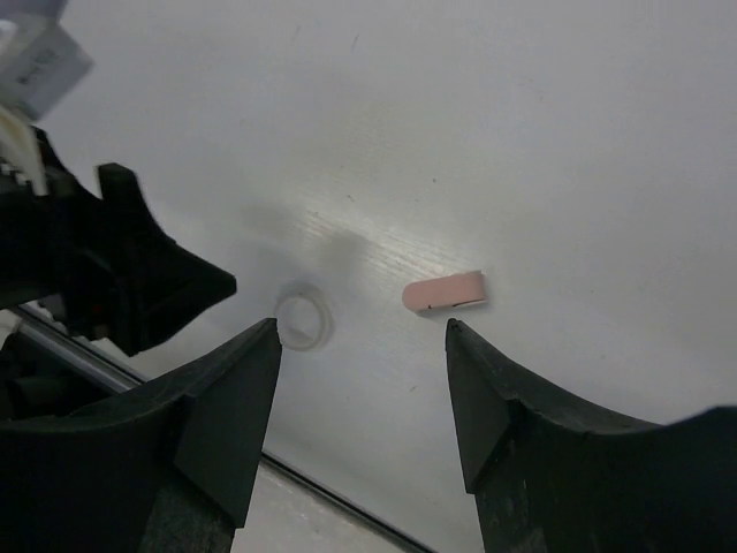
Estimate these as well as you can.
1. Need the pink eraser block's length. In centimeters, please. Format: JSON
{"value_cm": 6.3}
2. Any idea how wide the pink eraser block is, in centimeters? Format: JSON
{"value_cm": 2.2}
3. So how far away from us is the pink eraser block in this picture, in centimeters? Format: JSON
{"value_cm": 34.8}
